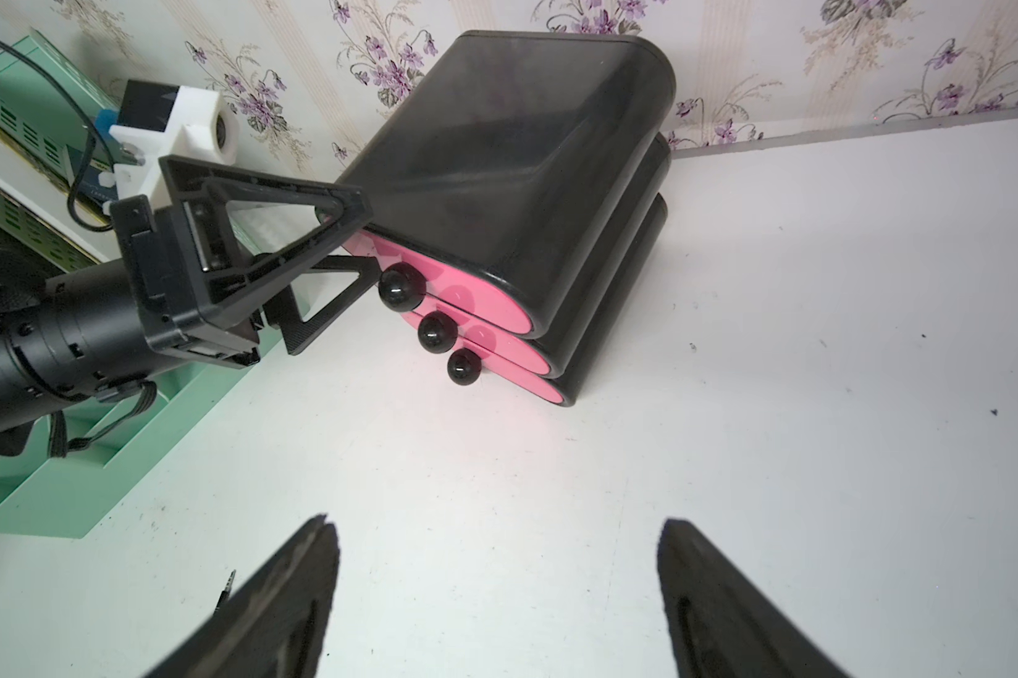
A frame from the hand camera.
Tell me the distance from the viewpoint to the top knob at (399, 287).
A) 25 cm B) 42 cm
A
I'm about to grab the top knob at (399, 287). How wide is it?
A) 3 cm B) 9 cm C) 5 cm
A
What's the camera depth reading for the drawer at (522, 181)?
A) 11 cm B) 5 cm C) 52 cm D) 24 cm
D
